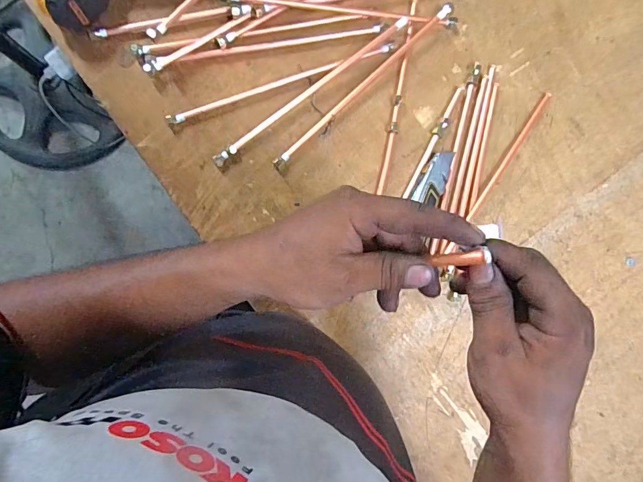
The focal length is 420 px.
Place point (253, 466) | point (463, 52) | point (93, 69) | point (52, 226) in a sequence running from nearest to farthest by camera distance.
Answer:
point (253, 466) < point (93, 69) < point (463, 52) < point (52, 226)

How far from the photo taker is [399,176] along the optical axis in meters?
0.550

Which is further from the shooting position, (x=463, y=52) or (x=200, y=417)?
(x=463, y=52)

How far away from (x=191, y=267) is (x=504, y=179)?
18.00 inches

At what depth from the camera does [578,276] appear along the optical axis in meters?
0.584

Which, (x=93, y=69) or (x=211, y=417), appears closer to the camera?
(x=211, y=417)

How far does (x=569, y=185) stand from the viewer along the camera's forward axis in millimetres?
582

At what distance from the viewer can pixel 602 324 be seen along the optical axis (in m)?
0.596

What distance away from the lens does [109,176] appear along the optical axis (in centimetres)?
124.2

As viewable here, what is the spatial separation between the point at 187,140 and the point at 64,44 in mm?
176

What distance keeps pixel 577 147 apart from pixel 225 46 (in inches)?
19.39

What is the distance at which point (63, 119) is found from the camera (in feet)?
3.892

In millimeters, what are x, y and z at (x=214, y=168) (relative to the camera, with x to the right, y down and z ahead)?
(-134, -91, 520)

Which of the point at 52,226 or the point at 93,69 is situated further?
the point at 52,226

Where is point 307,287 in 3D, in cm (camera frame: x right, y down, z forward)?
(-0.8, 2.8, 25.4)

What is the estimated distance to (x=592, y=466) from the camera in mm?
591

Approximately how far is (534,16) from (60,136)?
1.229 metres

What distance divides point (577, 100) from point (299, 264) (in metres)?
0.539

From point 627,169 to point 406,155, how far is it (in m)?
0.324

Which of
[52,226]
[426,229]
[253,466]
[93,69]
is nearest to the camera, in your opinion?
[253,466]

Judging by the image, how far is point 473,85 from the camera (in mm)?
556

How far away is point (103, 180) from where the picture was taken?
123.8cm

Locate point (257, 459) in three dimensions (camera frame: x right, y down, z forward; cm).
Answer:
(-3.0, 10.3, 19.6)
